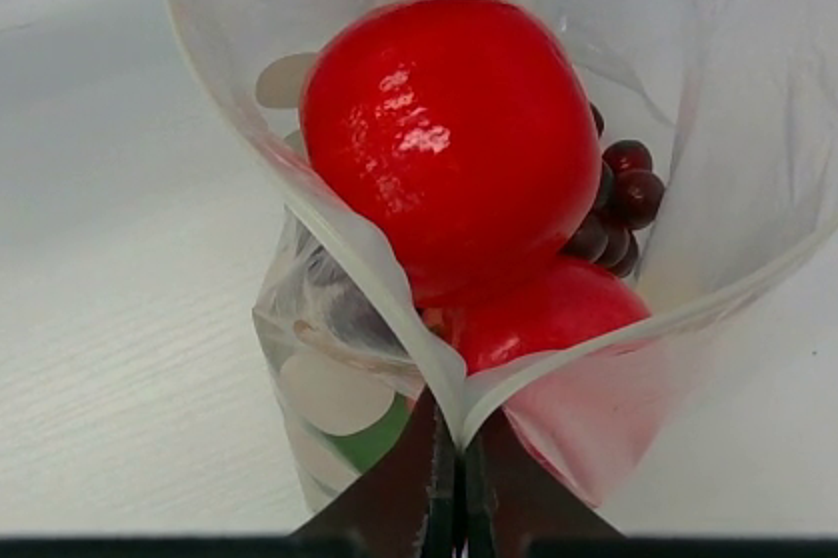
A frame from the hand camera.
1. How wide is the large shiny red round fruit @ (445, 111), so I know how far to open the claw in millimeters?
62
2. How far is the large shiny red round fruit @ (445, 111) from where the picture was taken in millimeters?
172
